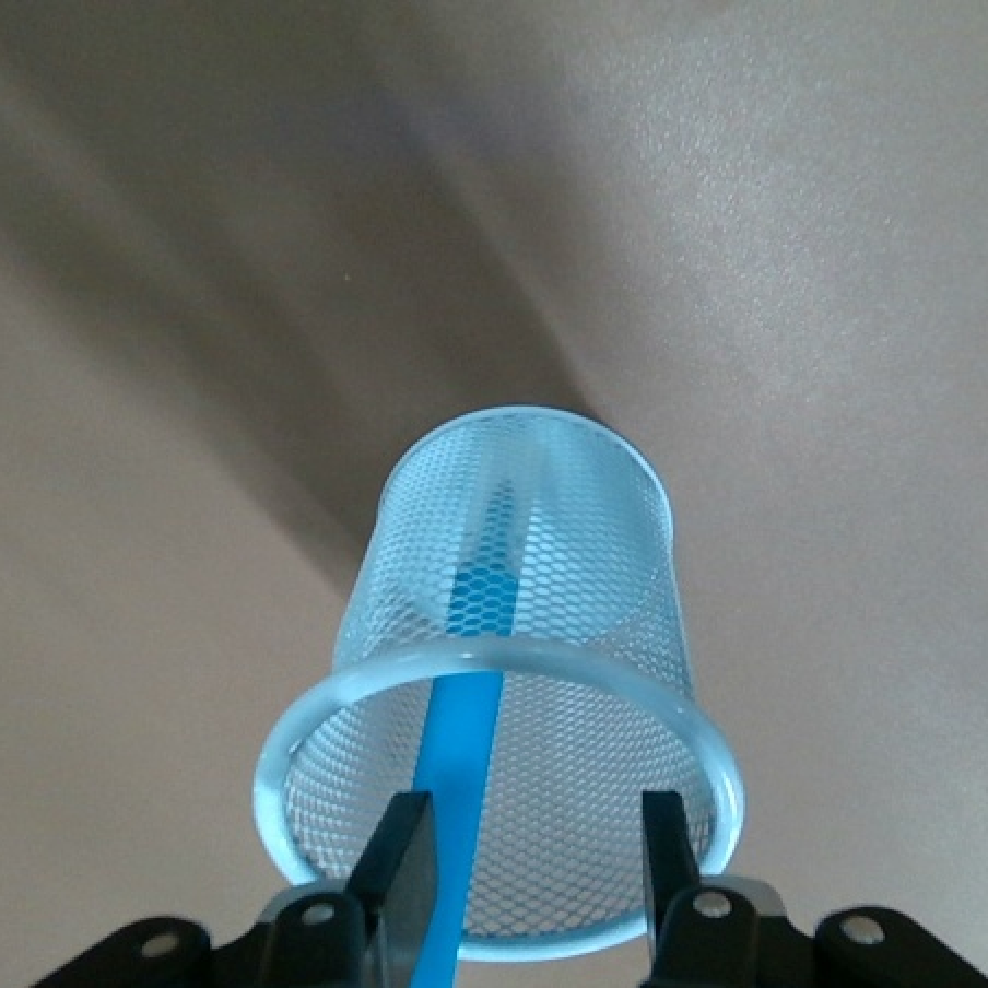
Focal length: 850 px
The gap between the jaw tips and the blue marker at (457, 755) is about 2 centimeters.
